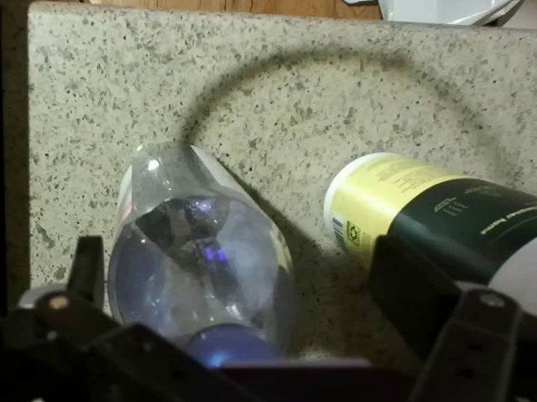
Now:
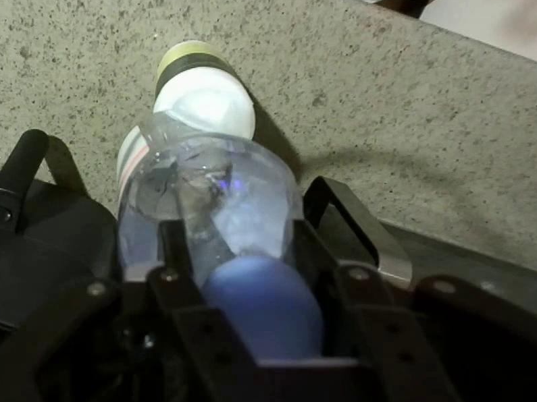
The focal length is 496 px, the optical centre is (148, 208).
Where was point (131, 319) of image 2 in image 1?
on the gripper
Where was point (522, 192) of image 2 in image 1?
out of view
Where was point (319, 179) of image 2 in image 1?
out of view
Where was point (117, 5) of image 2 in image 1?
[245, 132]
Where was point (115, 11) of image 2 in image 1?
[244, 140]
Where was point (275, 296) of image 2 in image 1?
moved
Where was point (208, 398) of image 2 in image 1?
on the gripper
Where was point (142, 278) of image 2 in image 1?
on the gripper
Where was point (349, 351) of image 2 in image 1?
on the gripper
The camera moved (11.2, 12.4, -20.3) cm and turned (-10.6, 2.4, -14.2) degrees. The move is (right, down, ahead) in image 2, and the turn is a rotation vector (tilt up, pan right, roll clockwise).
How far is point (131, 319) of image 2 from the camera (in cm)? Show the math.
In image 1: it moves with the camera, so can't triangulate
Estimated depth ≈ 11.8 cm
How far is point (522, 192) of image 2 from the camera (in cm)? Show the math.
In image 1: out of view, so can't triangulate
Estimated depth ≈ 65.2 cm
